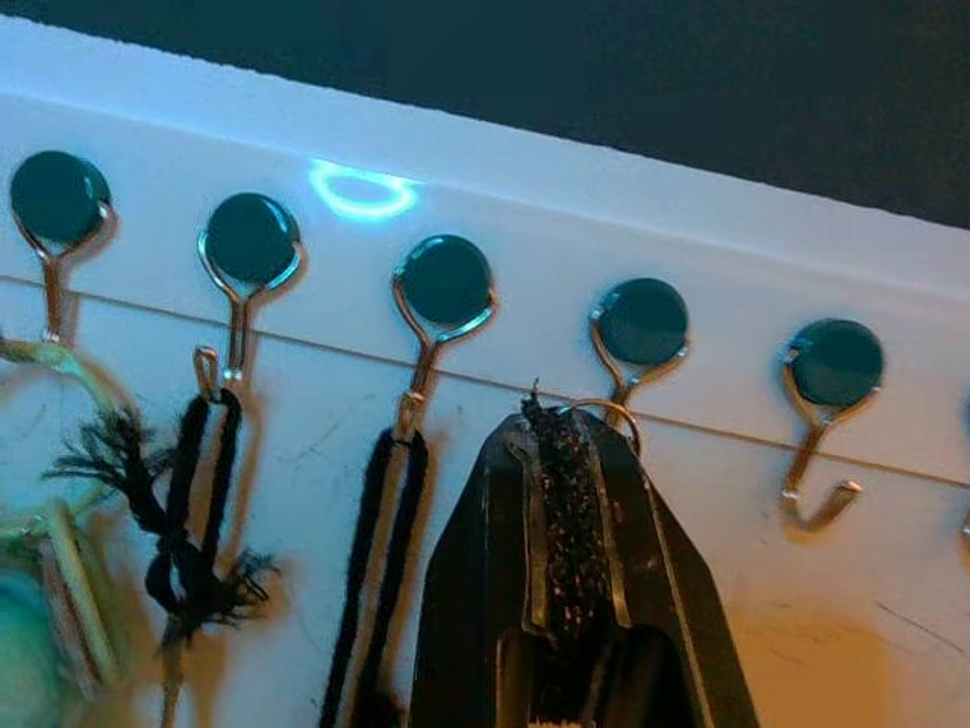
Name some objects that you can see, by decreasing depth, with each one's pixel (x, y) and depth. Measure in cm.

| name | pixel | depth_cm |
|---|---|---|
| black cord | [369, 698] | 13.1 |
| black cord | [367, 520] | 12.8 |
| black cord | [181, 577] | 12.6 |
| teal round object | [835, 363] | 12.6 |
| teal round object | [643, 322] | 12.6 |
| teal round object | [446, 279] | 12.6 |
| teal round object | [250, 238] | 12.6 |
| teal round object | [56, 196] | 12.6 |
| light green cord | [53, 520] | 12.3 |

